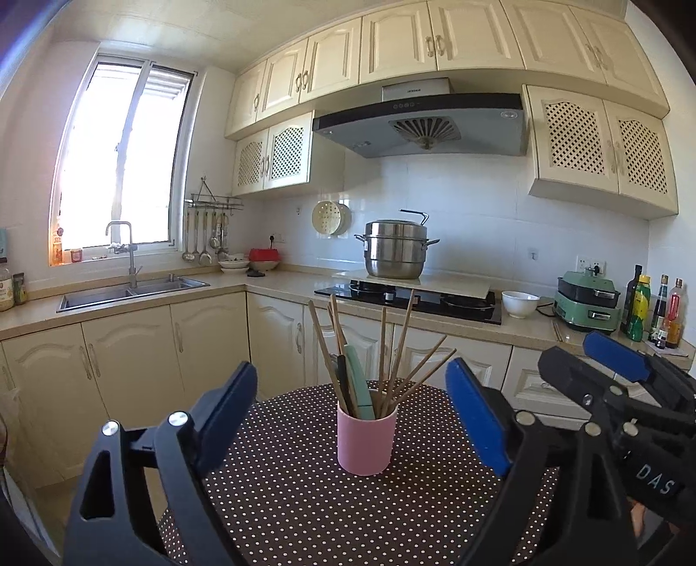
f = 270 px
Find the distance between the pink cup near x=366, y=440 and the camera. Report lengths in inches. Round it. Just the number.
12

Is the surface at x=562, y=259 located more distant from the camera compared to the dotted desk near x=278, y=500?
yes

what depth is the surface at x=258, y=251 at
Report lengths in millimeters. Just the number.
1836

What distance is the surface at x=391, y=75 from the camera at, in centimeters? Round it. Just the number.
90

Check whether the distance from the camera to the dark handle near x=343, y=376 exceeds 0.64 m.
no

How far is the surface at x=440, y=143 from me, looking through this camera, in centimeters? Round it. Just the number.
114

